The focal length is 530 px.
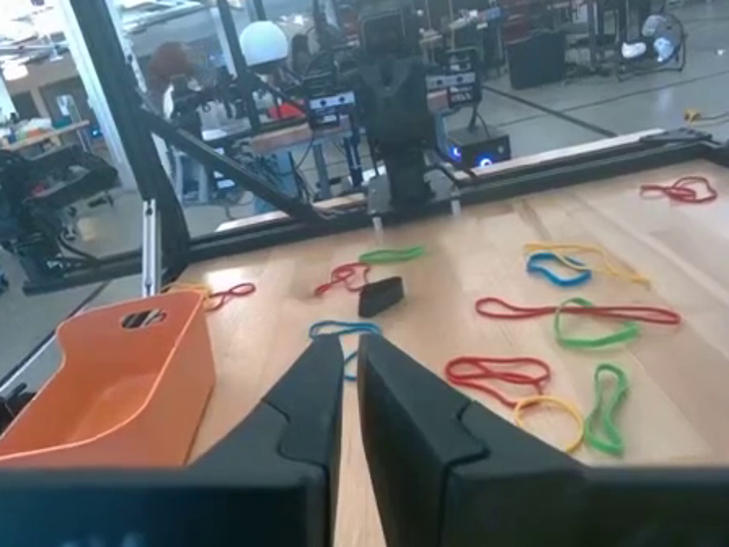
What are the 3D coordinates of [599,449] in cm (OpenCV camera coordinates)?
(13.1, 9.9, 31.4)

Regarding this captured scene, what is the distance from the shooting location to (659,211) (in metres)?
0.607

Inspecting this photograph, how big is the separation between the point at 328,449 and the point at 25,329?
3642 mm

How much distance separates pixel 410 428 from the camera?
0.075 meters

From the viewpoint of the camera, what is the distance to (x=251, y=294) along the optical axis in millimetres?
627

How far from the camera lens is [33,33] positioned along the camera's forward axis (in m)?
4.500

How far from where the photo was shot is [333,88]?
0.582m

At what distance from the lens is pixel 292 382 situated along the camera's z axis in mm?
81

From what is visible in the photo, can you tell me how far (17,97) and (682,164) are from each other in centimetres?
524.2

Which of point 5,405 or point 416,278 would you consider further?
point 416,278

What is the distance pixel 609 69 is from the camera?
488.9cm

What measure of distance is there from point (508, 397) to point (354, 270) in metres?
0.290

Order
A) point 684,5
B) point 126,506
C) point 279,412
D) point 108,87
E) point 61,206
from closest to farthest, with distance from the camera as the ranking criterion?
point 126,506
point 279,412
point 108,87
point 61,206
point 684,5

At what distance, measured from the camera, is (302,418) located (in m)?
0.069

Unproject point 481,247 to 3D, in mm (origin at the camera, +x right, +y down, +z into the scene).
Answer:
(128, -29, 613)

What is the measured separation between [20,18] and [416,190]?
526.9 cm

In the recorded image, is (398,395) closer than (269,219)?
Yes

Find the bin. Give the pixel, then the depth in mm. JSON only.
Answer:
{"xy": [110, 389], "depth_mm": 463}
